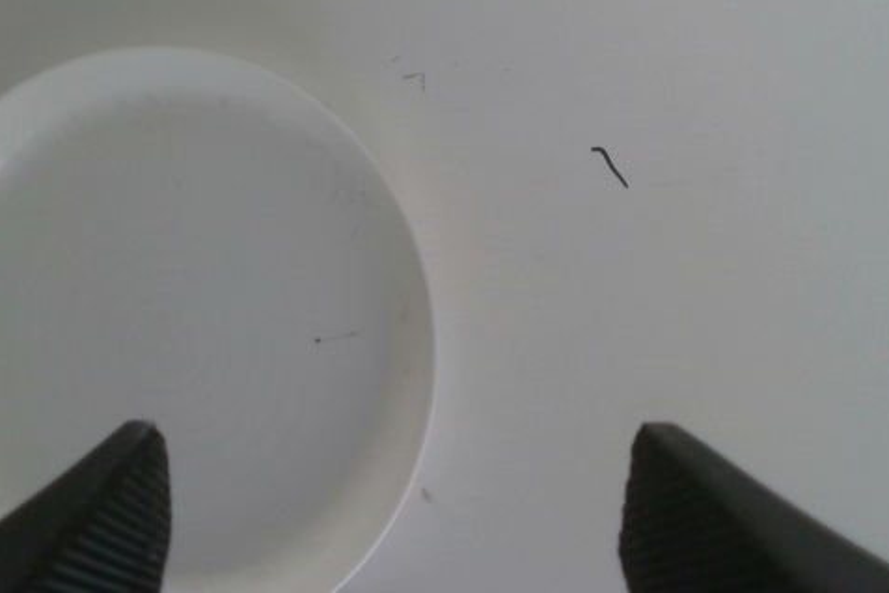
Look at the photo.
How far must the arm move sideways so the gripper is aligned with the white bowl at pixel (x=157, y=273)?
Left by 7.3 cm.

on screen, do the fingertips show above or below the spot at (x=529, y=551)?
Above.

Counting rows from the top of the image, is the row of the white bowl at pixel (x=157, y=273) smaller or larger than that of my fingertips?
Smaller.

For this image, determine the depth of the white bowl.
28.6 cm.

